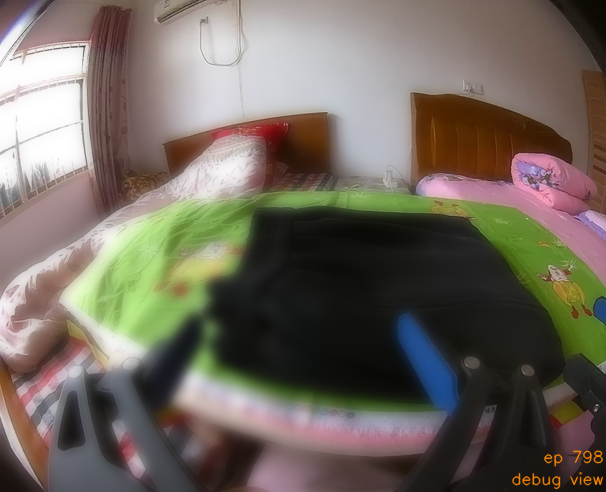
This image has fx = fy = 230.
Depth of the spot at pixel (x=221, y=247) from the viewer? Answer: 37.0 cm
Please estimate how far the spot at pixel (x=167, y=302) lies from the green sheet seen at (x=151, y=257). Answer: 15.1 cm
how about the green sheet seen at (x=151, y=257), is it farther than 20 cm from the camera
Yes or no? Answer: yes
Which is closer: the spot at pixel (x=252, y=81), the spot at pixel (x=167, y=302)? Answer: the spot at pixel (x=167, y=302)
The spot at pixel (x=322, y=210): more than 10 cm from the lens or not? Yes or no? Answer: yes
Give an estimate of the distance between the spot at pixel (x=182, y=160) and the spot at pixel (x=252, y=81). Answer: 89.7 cm
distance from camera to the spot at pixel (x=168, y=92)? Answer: 146.9 cm
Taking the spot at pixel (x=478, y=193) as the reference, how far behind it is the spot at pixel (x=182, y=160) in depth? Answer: 83.2 cm
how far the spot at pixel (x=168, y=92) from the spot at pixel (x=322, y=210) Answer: 217.0 cm
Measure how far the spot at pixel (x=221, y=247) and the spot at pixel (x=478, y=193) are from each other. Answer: 119.8 cm
